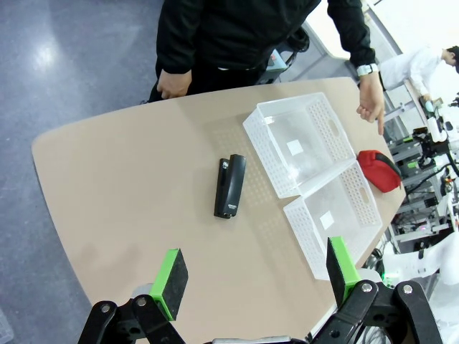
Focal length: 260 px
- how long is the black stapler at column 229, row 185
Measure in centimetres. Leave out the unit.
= 11.6
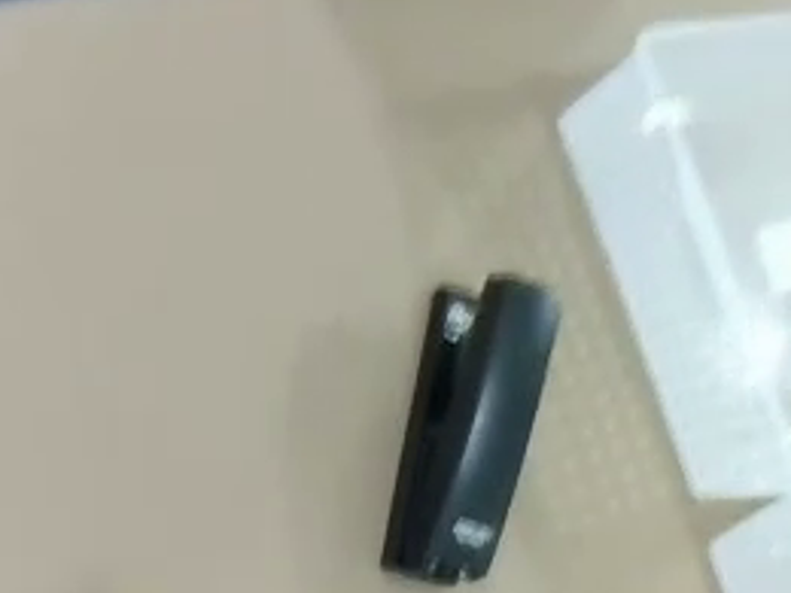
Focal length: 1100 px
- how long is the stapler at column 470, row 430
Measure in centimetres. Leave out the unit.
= 11.7
